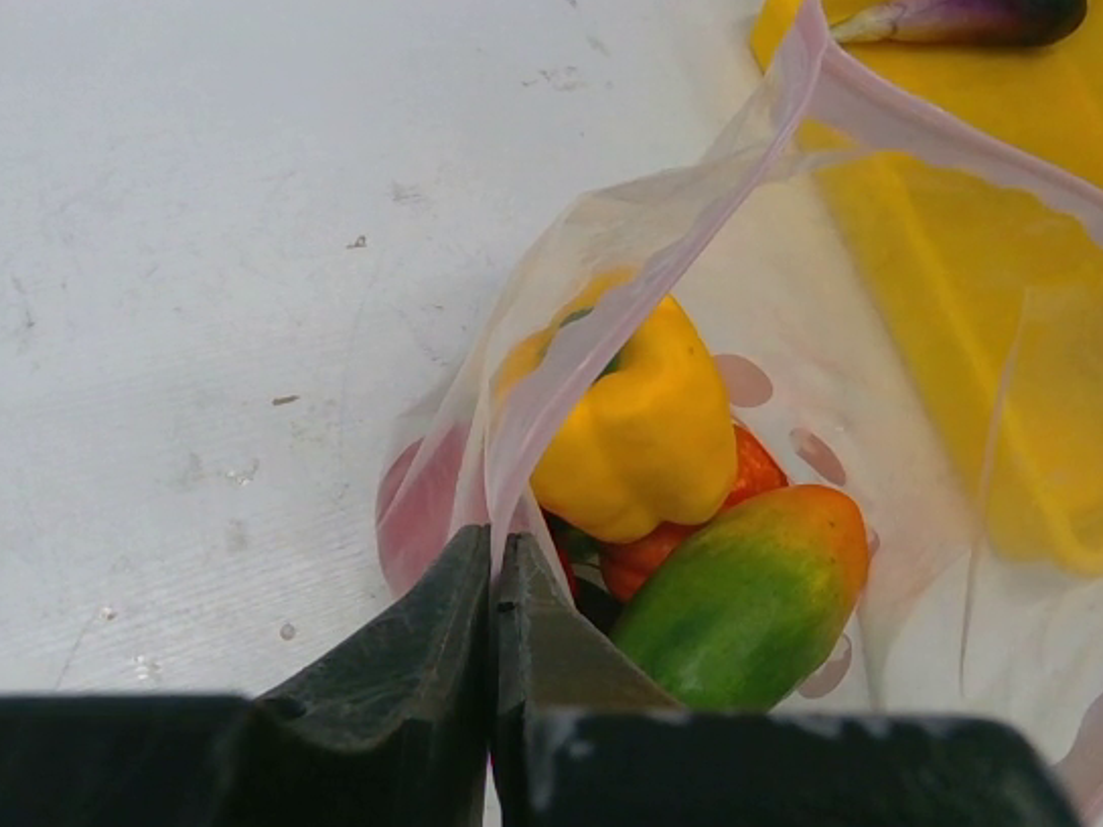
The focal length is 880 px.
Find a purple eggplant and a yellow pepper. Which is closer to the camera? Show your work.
Purple eggplant: pixel (1004, 9), depth: about 53.0 cm
Yellow pepper: pixel (639, 461), depth: about 26.0 cm
Comparison: 26.0 < 53.0
Closer to the camera: yellow pepper
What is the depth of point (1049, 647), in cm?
45.8
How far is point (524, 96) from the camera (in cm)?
49.5
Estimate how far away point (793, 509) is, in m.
0.28
